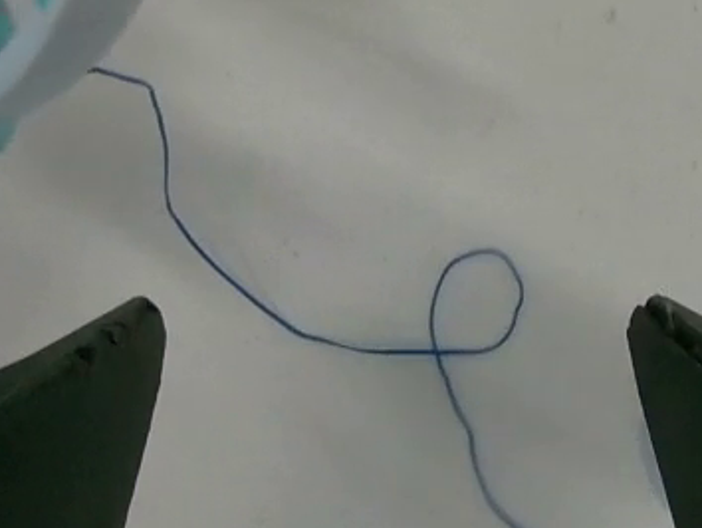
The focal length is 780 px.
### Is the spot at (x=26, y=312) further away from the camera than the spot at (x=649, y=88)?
yes

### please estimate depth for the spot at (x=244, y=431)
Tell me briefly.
Estimated at 42.8cm.

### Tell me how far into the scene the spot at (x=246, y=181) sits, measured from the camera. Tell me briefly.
Estimated at 45.6cm.

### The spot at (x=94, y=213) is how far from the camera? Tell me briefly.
Roughly 49.4cm.

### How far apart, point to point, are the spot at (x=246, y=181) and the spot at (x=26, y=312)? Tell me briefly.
Around 16.6cm, point to point.

